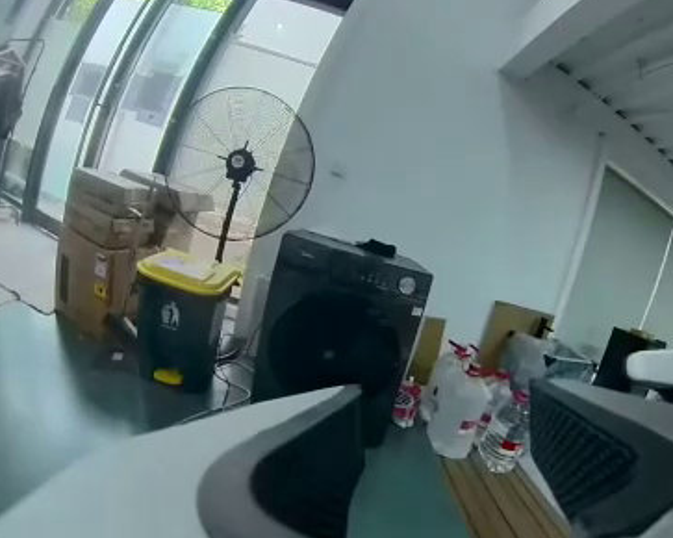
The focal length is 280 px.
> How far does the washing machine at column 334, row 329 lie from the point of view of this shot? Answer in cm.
110.2
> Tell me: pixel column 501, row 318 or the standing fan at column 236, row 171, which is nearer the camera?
standing fan at column 236, row 171
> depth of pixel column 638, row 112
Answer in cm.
120.6
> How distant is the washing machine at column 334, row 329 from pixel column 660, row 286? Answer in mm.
3899
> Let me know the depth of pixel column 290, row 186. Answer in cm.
164.6
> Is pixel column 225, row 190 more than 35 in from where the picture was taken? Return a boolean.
True
